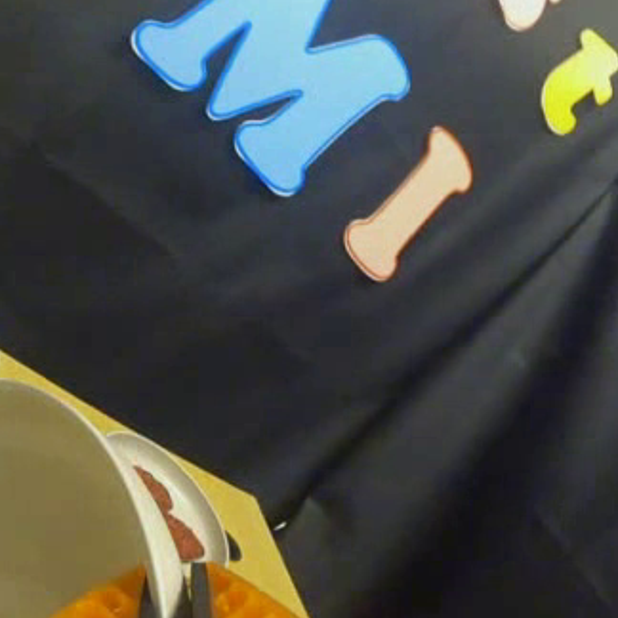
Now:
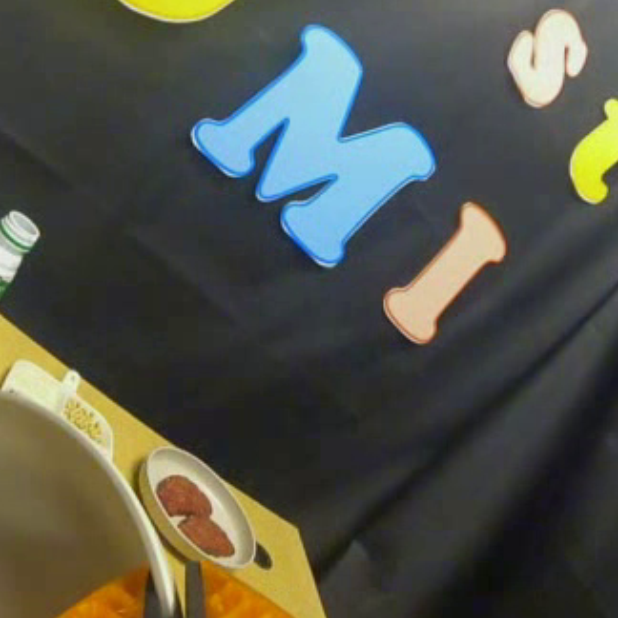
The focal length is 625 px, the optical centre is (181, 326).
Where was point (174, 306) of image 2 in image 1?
[104, 250]
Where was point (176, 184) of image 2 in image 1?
[109, 98]
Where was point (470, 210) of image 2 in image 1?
[438, 135]
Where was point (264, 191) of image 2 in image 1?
[216, 108]
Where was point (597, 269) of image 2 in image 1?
[560, 204]
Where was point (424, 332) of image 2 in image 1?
[384, 269]
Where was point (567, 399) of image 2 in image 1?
[531, 344]
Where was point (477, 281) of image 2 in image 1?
[441, 212]
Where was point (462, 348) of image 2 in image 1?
[422, 284]
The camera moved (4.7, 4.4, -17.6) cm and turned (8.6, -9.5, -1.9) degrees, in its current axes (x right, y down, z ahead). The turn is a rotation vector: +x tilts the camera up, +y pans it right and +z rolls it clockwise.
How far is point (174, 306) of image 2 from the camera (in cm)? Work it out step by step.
Match in image 1: (104, 250)
Lens distortion: too large to triangulate
Estimated depth ≈ 97.6 cm
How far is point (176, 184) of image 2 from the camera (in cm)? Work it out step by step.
Match in image 1: (109, 98)
Lens distortion: too large to triangulate
Estimated depth ≈ 89.2 cm
